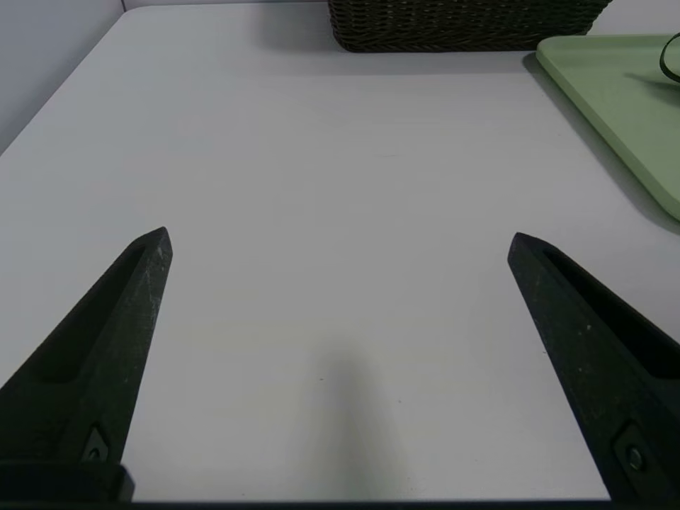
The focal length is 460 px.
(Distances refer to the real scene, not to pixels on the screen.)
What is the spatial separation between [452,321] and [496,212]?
8.9 centimetres

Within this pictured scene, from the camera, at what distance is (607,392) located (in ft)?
0.289

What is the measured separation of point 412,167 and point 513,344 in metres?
0.141

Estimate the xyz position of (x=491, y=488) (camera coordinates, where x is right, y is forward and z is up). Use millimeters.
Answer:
(54, 166, -83)

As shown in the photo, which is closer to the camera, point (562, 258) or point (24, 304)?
point (562, 258)

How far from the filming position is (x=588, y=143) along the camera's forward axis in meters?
0.331

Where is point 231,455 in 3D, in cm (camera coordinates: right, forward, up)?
(-4.2, 17.0, -7.6)

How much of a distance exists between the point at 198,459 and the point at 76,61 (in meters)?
0.435

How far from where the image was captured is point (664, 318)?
22.3 centimetres

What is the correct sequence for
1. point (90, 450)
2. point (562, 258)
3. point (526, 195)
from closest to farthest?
point (90, 450) < point (562, 258) < point (526, 195)

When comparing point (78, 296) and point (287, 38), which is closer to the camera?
point (78, 296)

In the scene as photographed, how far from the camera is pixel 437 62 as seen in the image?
428mm

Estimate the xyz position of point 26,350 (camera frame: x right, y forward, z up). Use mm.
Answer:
(-145, 198, -44)

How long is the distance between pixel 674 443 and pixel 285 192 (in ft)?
0.786

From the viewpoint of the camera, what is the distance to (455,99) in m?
0.377

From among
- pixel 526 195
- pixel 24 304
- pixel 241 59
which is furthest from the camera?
pixel 241 59

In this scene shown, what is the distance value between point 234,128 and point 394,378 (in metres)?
0.230

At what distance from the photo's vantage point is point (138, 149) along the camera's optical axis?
31.8 centimetres

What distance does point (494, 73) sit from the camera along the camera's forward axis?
412 mm

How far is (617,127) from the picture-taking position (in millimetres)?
344

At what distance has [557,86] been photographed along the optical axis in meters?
0.394

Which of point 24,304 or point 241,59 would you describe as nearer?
point 24,304

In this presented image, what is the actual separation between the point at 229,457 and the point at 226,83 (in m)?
0.326
